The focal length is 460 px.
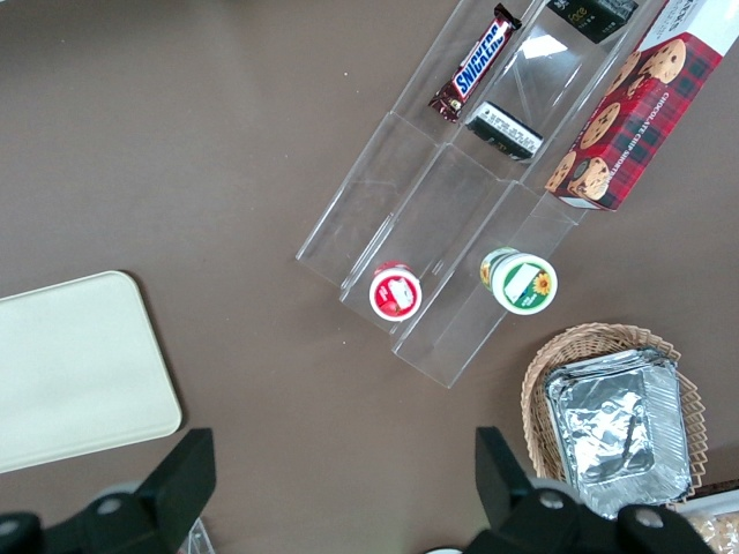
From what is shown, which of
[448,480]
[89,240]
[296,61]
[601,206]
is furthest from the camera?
[448,480]

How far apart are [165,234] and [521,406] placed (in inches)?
21.42

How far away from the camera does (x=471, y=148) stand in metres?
0.594

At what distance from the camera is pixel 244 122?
591 millimetres

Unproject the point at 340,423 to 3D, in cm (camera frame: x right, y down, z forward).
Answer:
(-5.3, 21.6, 66.0)

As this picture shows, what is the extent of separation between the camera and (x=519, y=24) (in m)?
0.475

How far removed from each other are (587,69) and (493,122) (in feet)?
0.619

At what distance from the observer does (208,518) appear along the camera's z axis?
697mm

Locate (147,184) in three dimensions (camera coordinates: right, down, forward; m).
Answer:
(-0.303, -0.118, 0.608)

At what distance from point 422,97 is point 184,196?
33.7 centimetres

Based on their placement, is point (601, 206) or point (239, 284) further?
point (239, 284)

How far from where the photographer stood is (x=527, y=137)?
0.466 metres

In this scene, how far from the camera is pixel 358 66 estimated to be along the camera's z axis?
0.577m

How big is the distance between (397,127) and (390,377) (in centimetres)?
34.1

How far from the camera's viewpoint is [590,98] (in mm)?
524

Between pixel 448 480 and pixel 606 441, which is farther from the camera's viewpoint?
pixel 448 480

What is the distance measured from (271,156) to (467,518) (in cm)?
59.4

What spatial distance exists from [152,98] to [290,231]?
0.239 m

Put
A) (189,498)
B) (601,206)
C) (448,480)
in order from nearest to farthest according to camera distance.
(189,498), (601,206), (448,480)

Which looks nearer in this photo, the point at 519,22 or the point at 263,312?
the point at 519,22

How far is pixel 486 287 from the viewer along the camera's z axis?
501 millimetres

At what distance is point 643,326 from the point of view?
2.079 feet

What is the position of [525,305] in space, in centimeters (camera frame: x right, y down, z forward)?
(13.0, 2.8, 39.9)
